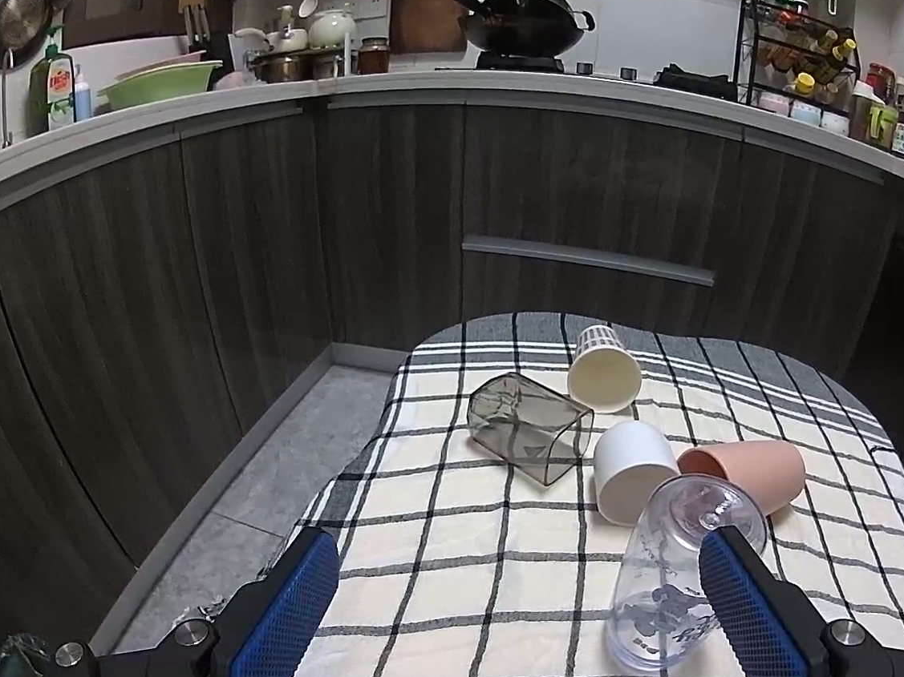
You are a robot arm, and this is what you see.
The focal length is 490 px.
1. If a tool sweeps the cream ribbed cup at (602, 371) leftward in the camera image, does the cream ribbed cup at (602, 371) get closer to the pink cup at (748, 471)?
no
2. From which side should air be blown at the pink cup at (748, 471) to move it away from the photo's middle, right or left?
left
